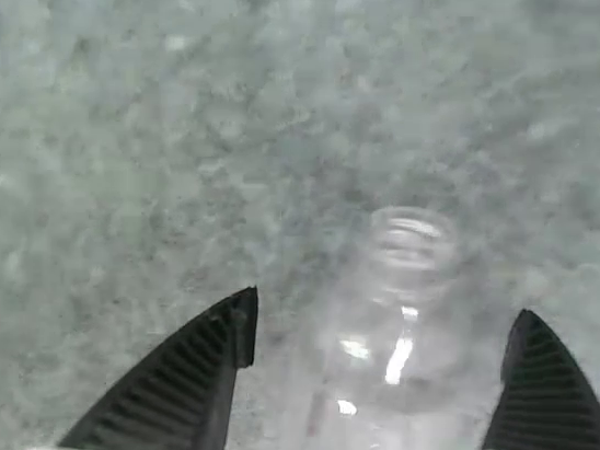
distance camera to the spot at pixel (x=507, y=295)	0.128 m
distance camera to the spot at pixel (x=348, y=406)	0.144 m
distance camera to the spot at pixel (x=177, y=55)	0.104 m
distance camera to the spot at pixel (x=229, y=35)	0.103 m
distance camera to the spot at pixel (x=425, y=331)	0.133 m
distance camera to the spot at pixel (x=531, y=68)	0.105 m
